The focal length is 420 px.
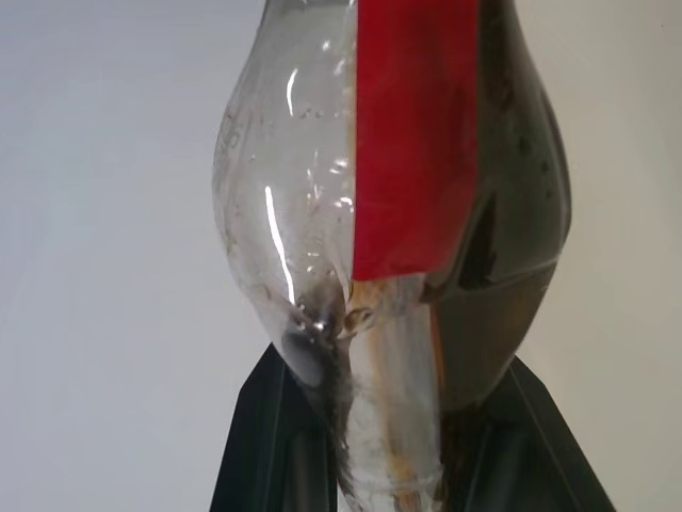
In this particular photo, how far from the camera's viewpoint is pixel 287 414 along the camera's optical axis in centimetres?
6.5

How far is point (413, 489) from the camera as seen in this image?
0.069 meters

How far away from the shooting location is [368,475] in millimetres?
68

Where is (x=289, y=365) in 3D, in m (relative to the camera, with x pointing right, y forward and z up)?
(-0.008, 0.071, -0.018)

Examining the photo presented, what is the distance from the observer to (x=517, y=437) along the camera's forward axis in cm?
6.6

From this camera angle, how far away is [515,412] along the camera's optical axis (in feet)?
0.223

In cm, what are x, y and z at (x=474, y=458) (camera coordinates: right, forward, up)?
(2.2, 6.8, -3.2)

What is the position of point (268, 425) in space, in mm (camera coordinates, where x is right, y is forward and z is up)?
(-11, 63, -25)

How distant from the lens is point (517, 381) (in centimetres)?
7.3

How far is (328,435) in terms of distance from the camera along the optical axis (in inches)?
2.58

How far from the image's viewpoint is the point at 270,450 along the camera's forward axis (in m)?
0.060

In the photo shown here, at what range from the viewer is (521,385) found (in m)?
0.072
